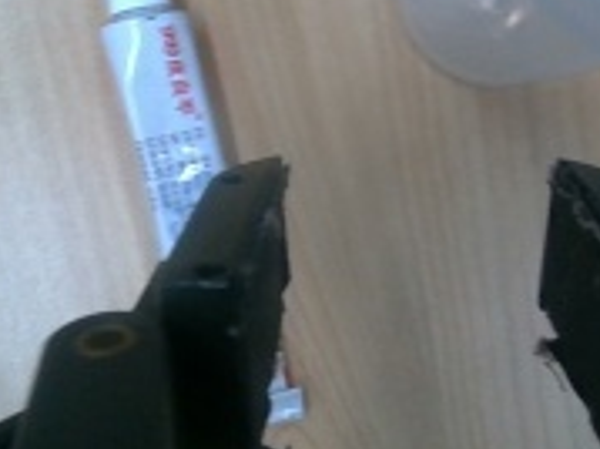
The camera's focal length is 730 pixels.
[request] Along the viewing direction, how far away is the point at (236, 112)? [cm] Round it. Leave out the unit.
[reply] 20
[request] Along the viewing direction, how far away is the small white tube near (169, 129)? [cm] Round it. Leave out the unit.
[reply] 18
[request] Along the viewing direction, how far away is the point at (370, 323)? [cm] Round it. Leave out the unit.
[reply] 21
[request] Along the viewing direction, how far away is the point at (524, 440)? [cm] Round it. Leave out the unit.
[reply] 21
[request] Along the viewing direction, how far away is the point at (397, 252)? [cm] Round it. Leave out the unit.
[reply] 20
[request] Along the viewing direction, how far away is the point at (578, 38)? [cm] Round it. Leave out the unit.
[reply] 20
